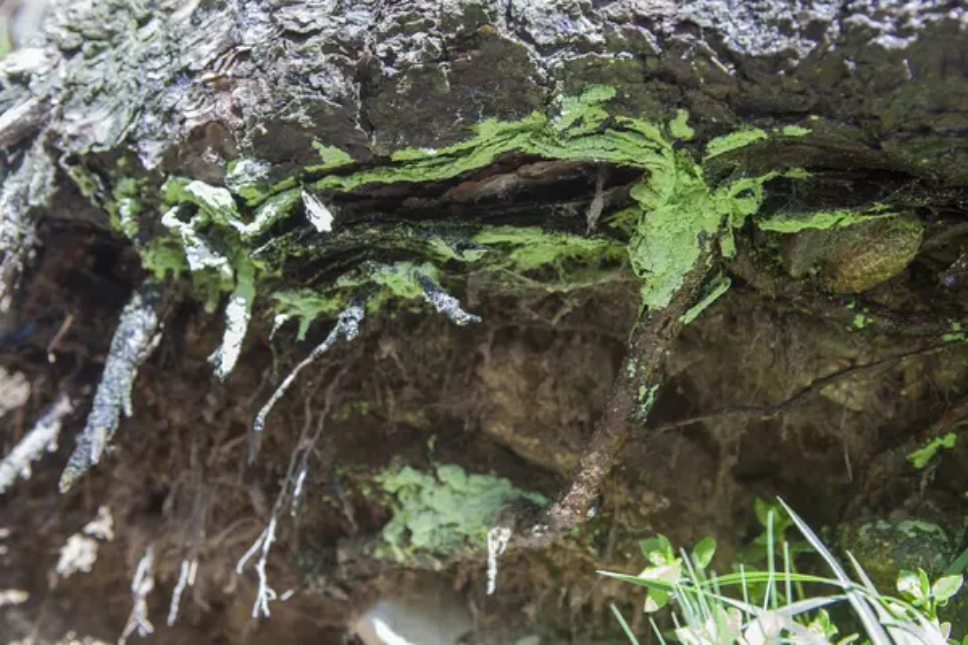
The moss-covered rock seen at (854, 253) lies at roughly 0.470 meters from the camera.
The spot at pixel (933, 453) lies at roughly 0.525 meters from the camera.
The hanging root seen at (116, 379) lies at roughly 0.564 meters from the camera.
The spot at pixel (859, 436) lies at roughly 0.550 meters from the camera.
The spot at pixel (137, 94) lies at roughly 0.512 meters from the camera.
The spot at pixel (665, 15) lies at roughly 0.411 meters from the camera.
